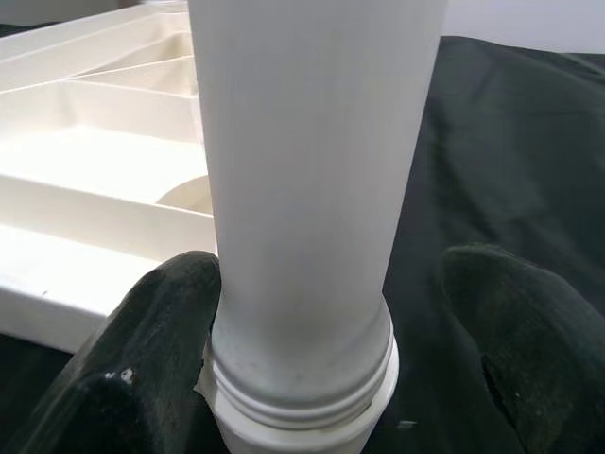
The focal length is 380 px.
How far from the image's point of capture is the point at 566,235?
0.176 metres

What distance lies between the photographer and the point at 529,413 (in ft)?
0.221

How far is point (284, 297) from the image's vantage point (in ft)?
0.239

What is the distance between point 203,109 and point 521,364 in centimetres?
7.2

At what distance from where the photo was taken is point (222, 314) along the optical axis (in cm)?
8.6

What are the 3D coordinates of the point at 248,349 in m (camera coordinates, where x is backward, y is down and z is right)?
(-0.082, 0.027, -0.012)

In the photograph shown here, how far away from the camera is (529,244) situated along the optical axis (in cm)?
17.2

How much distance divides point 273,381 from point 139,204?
0.088m

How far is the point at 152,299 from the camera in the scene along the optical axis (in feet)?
0.226

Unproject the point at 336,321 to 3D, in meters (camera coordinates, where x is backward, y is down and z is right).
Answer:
(-0.076, 0.020, 0.007)

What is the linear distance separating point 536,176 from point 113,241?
0.718 feet

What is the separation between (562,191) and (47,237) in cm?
24.7

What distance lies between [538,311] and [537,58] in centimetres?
42.4

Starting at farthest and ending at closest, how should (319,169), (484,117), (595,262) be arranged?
(484,117) → (595,262) → (319,169)

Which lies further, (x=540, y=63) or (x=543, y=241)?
(x=540, y=63)

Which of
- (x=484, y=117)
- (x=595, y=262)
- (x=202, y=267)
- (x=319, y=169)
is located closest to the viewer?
(x=319, y=169)

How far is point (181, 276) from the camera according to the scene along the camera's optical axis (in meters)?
0.079

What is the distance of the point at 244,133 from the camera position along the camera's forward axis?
0.199 feet

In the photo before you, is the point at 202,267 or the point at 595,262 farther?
the point at 595,262

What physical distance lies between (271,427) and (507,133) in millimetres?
251

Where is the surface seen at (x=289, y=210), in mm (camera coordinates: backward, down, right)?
(-64, -2, -2)

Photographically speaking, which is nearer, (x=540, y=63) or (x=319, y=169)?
(x=319, y=169)

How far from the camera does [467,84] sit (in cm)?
32.8
